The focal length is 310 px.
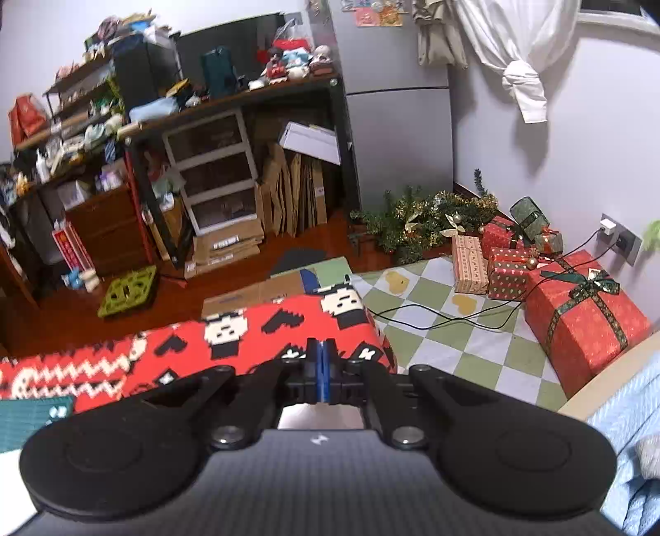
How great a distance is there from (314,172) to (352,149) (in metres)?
0.21

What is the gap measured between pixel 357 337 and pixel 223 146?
4.995 ft

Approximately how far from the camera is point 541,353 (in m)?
0.70

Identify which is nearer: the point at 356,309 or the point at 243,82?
the point at 356,309

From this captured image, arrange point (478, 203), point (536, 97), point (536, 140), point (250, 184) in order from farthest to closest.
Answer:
point (250, 184) → point (478, 203) → point (536, 140) → point (536, 97)

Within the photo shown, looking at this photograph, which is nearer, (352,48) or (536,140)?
(536,140)

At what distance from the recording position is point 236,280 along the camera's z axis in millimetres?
1272

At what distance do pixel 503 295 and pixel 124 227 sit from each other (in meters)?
1.77

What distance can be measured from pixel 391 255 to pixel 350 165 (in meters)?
0.45

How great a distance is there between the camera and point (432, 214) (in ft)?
4.01

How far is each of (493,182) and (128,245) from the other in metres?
1.89

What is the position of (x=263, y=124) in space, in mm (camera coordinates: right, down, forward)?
(-276, -738, 1380)

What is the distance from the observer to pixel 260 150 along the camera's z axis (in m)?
1.51

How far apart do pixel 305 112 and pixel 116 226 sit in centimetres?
115.5

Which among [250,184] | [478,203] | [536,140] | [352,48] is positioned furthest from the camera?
[250,184]

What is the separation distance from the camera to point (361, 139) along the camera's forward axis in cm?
122.9

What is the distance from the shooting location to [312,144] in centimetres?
126.5

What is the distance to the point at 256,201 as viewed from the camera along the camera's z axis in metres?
1.61

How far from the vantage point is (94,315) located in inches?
48.89

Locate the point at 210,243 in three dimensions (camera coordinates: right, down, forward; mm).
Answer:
(-560, -150, 1513)

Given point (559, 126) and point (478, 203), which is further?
point (478, 203)

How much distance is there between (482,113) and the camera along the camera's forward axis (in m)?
1.08

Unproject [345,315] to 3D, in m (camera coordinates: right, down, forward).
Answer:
(0.025, 0.041, 0.292)
